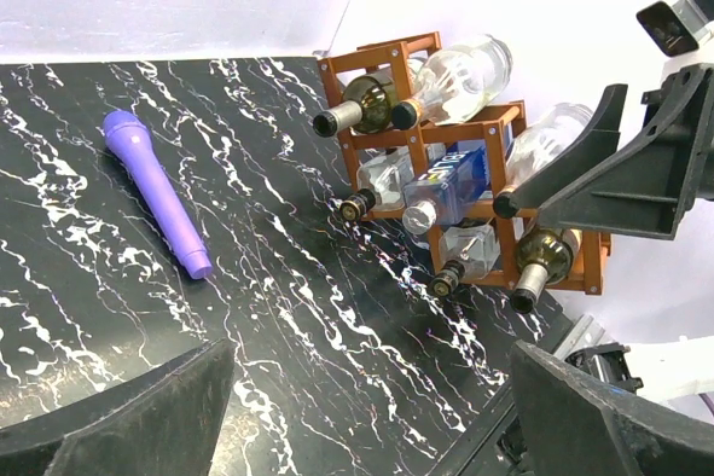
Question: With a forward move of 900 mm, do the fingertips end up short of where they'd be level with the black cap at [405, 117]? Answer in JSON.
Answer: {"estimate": false}

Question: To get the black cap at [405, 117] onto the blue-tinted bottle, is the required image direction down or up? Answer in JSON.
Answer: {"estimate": "down"}

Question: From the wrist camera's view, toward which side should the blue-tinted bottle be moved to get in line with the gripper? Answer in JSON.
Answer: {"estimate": "left"}

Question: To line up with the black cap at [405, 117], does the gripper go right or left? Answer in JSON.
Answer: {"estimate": "right"}

